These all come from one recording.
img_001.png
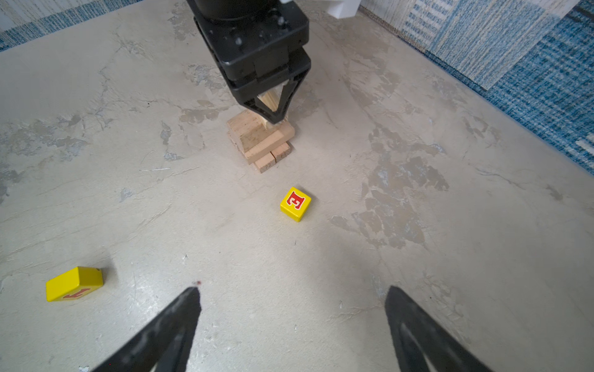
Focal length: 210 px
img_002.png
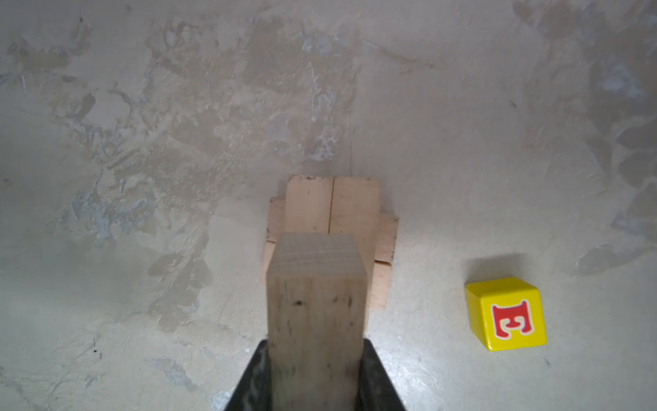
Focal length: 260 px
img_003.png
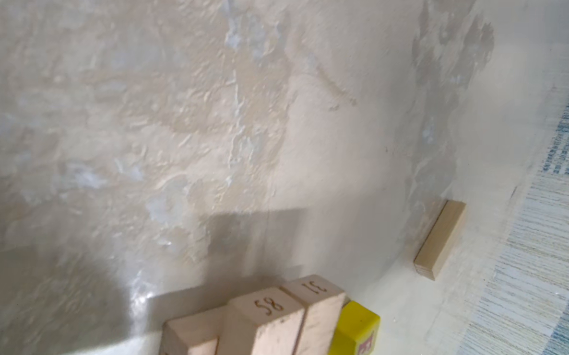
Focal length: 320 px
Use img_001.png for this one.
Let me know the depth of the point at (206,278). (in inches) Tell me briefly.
The point at (206,278) sits 9 inches from the camera.
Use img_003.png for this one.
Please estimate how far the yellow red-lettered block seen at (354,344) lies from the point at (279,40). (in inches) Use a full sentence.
As the crow flies, the yellow red-lettered block seen at (354,344) to the point at (279,40) is 6 inches.
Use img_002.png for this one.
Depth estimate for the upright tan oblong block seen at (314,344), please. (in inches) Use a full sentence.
Relative to the camera, the upright tan oblong block seen at (314,344) sits at a depth of 3 inches.
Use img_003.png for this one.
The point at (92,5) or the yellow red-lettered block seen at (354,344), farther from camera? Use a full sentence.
Of the point at (92,5) and the yellow red-lettered block seen at (354,344), the more distant from the viewpoint is the yellow red-lettered block seen at (354,344).
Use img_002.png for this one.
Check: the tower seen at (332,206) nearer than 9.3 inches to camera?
Yes.
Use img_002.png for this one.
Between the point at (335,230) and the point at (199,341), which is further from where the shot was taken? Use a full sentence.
Of the point at (199,341) and the point at (335,230), the camera is farther from the point at (199,341).
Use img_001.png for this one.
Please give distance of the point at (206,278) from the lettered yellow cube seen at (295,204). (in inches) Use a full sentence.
The segment joining the point at (206,278) and the lettered yellow cube seen at (295,204) has a length of 5 inches.
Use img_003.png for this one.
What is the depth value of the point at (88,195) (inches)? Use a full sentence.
Along the camera's viewing axis, the point at (88,195) is 3 inches out.
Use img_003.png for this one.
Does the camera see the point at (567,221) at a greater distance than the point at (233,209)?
Yes.
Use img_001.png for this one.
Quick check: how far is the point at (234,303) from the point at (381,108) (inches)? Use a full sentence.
The straight-line distance between the point at (234,303) and the point at (381,108) is 13 inches.
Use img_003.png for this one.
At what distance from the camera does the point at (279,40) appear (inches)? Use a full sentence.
Measured from the camera, the point at (279,40) is 4 inches away.
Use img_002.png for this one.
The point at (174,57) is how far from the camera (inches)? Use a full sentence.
The z-distance from the camera to the point at (174,57) is 7 inches.
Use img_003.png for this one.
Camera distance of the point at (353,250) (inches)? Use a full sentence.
The z-distance from the camera to the point at (353,250) is 8 inches.
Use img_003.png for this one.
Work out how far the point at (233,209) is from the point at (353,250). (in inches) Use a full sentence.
As the crow flies, the point at (233,209) to the point at (353,250) is 4 inches.
